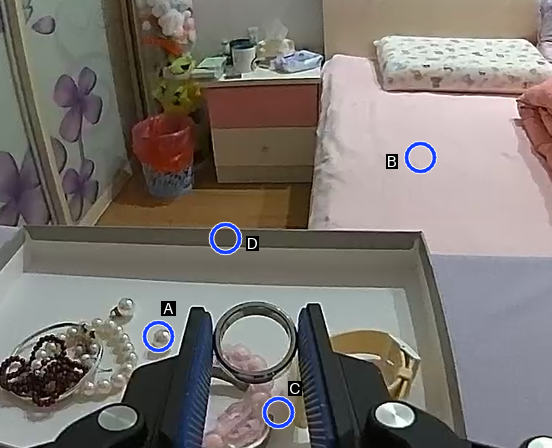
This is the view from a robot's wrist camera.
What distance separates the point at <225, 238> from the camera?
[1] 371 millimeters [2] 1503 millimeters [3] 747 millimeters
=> [1]
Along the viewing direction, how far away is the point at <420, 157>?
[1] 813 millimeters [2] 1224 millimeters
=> [2]
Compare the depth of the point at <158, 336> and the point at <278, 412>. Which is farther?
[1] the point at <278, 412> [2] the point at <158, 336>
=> [2]
